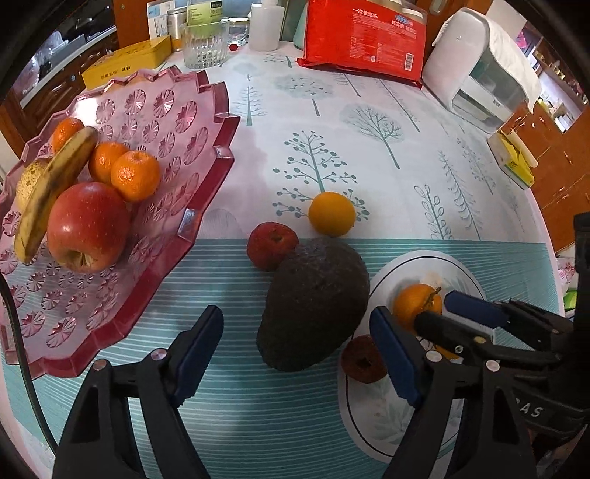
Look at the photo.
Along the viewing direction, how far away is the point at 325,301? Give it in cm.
From where the picture was taken, the point at 325,301 is about 10.6 cm away.
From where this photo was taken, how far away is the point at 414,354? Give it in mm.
In camera coordinates, the point at 414,354 has a depth of 72 mm.
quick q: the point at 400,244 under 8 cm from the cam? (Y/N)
N
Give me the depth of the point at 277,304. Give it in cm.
From the viewpoint of this photo, the point at 277,304 is 11.2 cm away.
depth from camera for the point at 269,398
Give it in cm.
The point at 269,398 is at a depth of 12.7 cm.
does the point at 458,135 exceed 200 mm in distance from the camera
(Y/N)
Y
